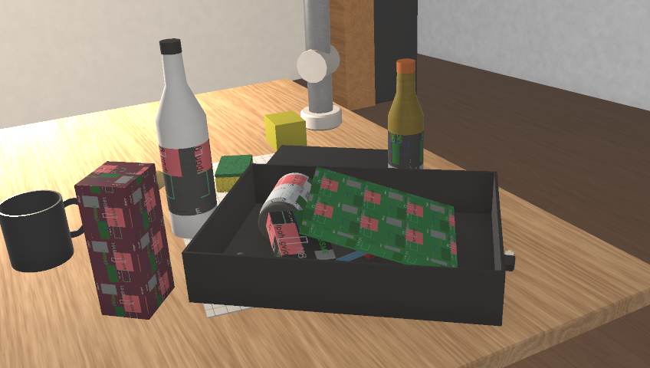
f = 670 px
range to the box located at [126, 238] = 815 mm
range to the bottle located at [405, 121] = 1097 mm
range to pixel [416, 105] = 1100 mm
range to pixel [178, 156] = 996 mm
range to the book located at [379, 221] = 939 mm
